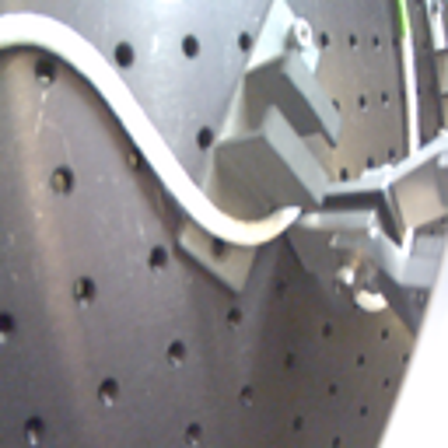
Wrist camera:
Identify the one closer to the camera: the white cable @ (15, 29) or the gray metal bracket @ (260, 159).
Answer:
the white cable
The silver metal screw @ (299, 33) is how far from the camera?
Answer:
around 14 centimeters
